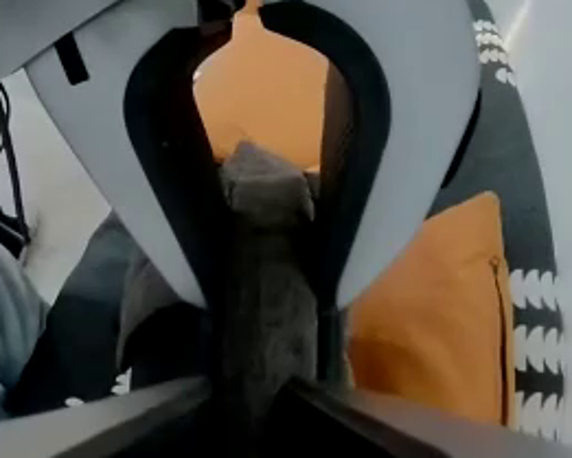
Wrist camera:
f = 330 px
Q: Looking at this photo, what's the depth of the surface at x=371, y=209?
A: 100 millimeters, roughly.
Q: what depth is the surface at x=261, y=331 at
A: About 90 millimeters from the camera.
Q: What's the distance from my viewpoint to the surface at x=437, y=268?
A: Somewhere near 330 millimeters.
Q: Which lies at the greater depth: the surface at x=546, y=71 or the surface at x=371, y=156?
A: The surface at x=546, y=71 is more distant.
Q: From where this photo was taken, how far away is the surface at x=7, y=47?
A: Somewhere near 69 millimeters.
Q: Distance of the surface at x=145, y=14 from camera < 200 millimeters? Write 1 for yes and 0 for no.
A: 1
